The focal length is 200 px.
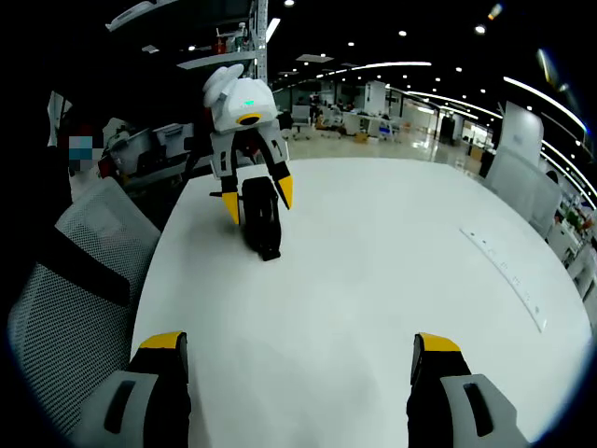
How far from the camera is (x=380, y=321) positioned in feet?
0.61

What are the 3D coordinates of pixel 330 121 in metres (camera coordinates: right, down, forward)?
(0.687, -2.692, 4.010)

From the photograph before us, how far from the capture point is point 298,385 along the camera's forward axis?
5.44 inches

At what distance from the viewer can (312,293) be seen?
0.22 meters

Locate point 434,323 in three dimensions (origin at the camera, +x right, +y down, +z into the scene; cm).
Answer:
(15.5, 10.0, 17.6)

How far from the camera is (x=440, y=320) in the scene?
0.582 ft

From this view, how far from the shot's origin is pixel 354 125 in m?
3.81

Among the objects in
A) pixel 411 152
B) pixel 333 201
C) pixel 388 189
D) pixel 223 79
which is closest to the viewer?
pixel 223 79

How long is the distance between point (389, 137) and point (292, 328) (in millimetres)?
4857

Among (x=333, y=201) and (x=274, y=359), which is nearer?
(x=274, y=359)

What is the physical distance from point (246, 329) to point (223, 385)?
0.218 feet

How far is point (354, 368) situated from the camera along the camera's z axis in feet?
0.49

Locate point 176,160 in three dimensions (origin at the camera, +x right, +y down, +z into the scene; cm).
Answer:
(-70.0, -43.4, 89.0)

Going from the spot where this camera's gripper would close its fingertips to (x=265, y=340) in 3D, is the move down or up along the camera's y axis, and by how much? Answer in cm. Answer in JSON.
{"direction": "down", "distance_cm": 3.9}

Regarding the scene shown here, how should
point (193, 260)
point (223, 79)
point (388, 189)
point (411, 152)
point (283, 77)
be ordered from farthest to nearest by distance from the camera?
point (283, 77) > point (411, 152) > point (388, 189) > point (193, 260) > point (223, 79)

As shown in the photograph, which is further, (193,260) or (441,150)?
(441,150)

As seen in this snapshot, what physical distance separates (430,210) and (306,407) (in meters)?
0.43

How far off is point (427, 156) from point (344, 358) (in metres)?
4.75

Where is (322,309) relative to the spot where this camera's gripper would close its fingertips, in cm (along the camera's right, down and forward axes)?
(1.9, 1.6, 7.6)

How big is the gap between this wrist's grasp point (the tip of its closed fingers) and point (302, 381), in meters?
0.07

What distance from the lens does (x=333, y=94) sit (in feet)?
15.06

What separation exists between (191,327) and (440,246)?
384mm

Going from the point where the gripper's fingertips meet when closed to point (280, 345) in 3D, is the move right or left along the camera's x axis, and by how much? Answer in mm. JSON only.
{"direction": "left", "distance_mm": 24}

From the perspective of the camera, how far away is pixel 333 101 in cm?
457.5

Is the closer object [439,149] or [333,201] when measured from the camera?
[333,201]

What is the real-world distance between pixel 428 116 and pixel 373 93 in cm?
172.7

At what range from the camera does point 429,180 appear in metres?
0.53
